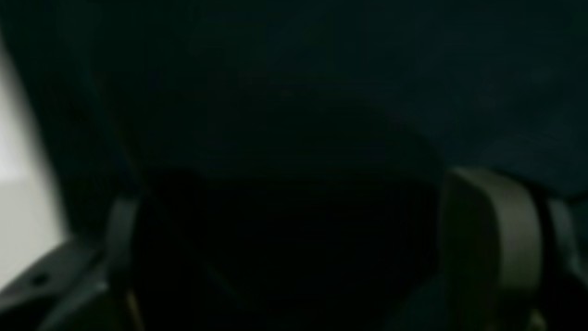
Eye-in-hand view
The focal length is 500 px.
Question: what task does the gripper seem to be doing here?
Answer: It seems to be handling or reaching for something dark that looks like fabric, but the exact task isn't clear.

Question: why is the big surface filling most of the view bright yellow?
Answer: It isn't yellow, it's a very dark, nearly black colour.

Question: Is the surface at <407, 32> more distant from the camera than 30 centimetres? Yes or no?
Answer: No.

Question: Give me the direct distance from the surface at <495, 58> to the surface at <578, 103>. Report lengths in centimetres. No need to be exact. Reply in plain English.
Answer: Taking depth into account, the surface at <495, 58> and the surface at <578, 103> are 3 centimetres apart.

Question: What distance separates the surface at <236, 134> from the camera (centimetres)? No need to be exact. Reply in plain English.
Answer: From the lens, the surface at <236, 134> is about 12 centimetres away.

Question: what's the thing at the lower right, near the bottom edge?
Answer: It looks like a blurry greyish gripper finger with a rounded top.

